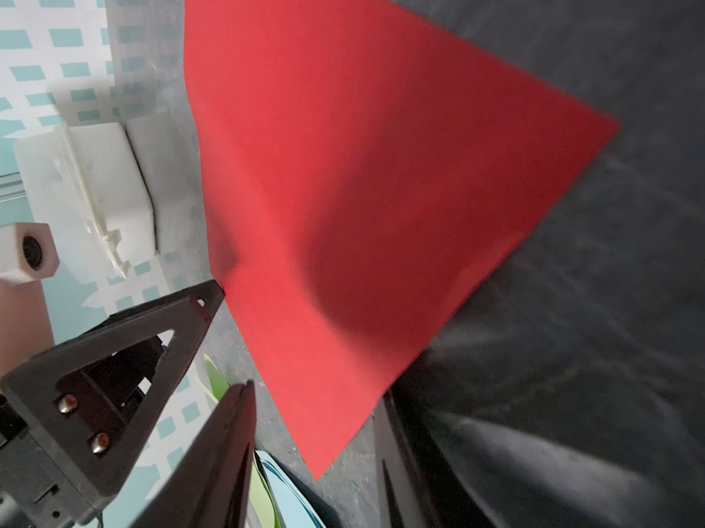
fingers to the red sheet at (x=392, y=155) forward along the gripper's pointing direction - 6 mm
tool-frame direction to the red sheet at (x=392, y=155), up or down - up
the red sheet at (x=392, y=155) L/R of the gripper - right
